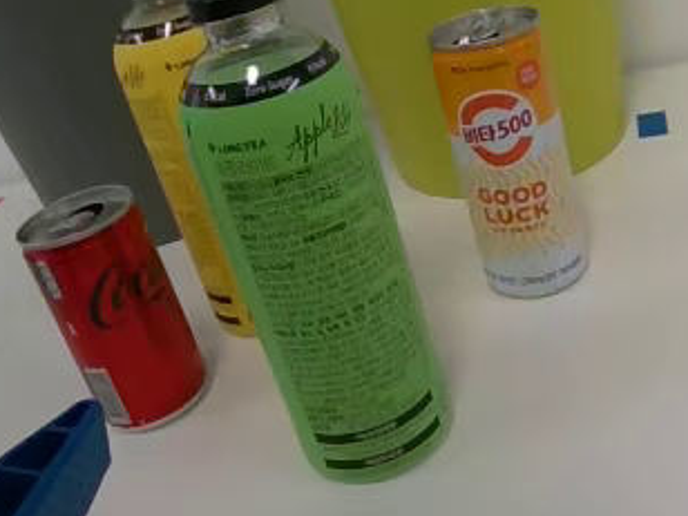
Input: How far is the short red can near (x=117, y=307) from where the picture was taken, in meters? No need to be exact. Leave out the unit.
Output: 0.38
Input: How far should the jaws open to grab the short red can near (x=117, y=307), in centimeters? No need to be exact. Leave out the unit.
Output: 5
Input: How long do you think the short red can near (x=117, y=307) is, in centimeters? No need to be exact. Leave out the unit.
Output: 11
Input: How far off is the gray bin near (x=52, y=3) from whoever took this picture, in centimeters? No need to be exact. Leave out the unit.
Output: 50
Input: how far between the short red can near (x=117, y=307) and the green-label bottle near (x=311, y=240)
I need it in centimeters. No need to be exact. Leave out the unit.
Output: 13
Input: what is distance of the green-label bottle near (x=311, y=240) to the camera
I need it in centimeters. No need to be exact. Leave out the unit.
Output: 29
